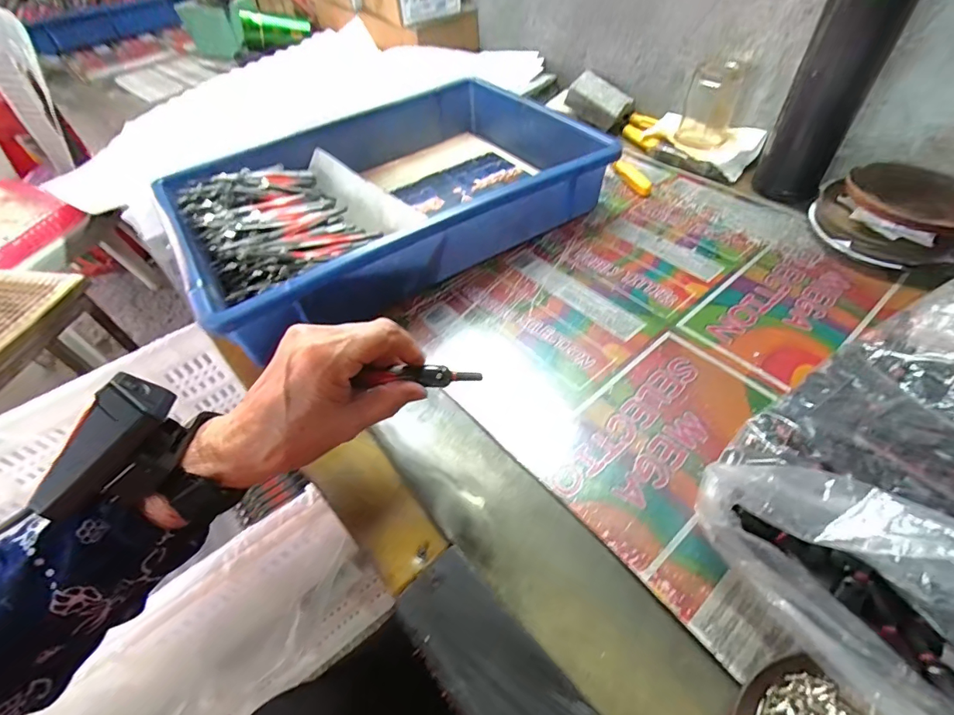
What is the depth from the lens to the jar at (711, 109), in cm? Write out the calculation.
Edge pixels: (725, 57), (697, 149)
Actual size across the line of sight ≈ 11.6 cm
Apparent size = √((725 − 697)² + (149 − 57)²) = 96 px
Focal length ≈ 440 px
Distance from the camera = focal length × actual size ÷ apparent size = 440 × 11.6 ÷ 96 = 53.2 cm
